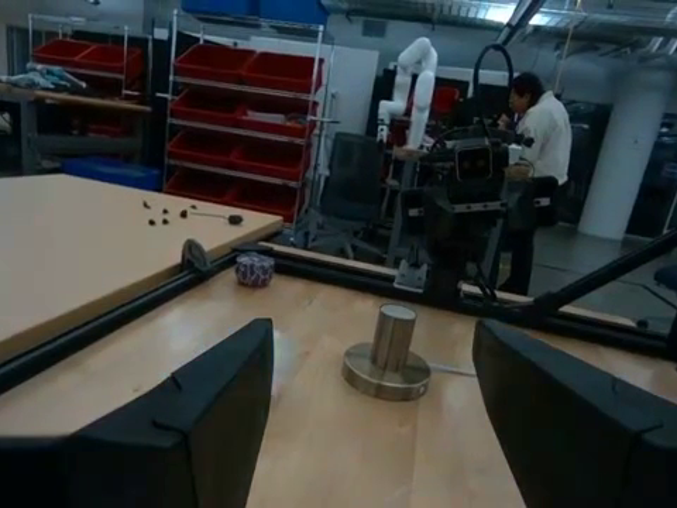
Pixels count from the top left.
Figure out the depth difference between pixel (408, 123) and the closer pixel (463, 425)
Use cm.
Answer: 229.2 cm
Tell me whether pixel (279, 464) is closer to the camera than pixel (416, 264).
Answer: yes
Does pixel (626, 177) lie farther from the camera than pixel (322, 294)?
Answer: yes
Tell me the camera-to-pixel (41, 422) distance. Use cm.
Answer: 34.7 cm
